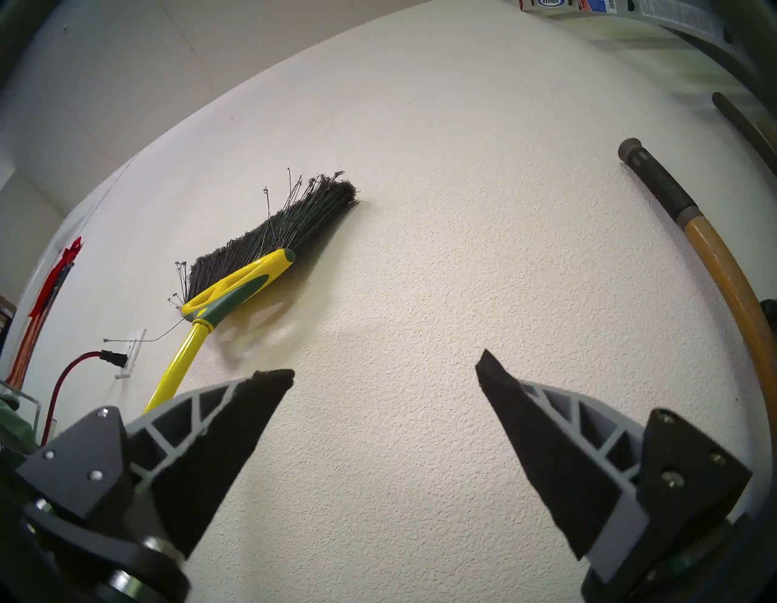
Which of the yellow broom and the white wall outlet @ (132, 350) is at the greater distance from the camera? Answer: The white wall outlet
